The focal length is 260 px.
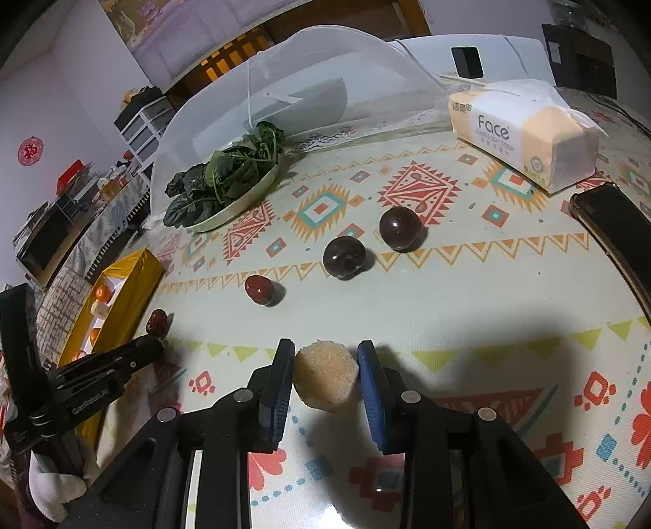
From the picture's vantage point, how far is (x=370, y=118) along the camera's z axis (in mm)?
299

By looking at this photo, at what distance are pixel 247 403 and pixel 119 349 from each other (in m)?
0.205

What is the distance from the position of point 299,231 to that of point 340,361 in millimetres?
148

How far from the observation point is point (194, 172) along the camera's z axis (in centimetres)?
31.6

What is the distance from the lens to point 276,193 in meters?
0.310

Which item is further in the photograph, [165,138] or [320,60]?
[165,138]

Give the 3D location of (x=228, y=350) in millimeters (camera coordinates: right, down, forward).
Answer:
(-72, 63, 172)

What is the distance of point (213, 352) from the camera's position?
0.177 meters

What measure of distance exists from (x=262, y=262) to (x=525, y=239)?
8.21 inches

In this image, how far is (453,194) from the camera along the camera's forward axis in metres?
0.186

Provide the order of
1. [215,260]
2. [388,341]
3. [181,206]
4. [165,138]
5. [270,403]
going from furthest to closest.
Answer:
[165,138] > [181,206] > [215,260] > [388,341] > [270,403]

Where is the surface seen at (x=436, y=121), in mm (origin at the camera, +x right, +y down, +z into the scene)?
(132, -173, 254)

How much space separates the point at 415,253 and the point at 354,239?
0.042 m

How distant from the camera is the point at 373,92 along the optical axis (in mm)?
282

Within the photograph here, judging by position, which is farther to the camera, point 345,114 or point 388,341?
point 345,114

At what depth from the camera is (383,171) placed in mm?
247

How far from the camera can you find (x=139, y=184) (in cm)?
134.0

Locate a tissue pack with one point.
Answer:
(524, 132)
